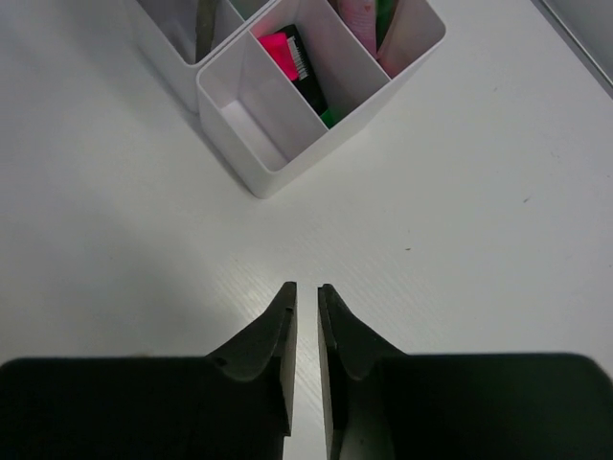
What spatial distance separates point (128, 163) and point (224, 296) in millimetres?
137

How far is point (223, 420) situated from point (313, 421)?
0.980ft

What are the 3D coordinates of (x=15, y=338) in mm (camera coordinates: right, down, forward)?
(-215, 75, 269)

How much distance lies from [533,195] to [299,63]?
299mm

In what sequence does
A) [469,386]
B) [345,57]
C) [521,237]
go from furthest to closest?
[521,237] > [345,57] > [469,386]

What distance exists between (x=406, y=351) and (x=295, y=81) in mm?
254

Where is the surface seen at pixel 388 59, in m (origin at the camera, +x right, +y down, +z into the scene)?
(0.058, -0.136, 0.292)

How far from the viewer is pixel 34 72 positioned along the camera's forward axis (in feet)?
1.009

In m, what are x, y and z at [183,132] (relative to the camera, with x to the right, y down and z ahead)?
(-0.114, -0.090, 0.330)

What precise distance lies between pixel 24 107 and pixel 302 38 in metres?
0.231

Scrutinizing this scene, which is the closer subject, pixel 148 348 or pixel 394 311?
pixel 148 348

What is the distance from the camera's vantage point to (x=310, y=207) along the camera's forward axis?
347 mm

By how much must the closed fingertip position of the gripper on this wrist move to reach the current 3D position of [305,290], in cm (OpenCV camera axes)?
(-0.5, 2.8, 18.3)

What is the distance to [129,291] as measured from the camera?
29.5 cm

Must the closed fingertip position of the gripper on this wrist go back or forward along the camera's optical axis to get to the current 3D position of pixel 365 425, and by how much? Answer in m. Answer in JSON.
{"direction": "back", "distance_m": 0.096}

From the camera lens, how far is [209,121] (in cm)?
30.3

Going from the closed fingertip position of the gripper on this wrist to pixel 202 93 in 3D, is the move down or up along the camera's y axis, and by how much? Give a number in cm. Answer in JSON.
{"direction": "up", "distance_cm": 12.3}

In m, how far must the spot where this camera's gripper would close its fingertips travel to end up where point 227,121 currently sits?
0.172

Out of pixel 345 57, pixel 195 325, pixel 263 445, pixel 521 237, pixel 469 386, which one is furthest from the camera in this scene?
pixel 521 237

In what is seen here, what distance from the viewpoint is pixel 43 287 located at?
0.918ft

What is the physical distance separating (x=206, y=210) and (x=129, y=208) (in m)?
0.061

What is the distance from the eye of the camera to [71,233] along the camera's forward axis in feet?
0.957

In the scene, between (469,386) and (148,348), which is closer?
(469,386)

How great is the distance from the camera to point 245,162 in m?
0.295

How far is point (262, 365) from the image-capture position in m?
0.072

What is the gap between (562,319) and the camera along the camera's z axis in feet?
1.305
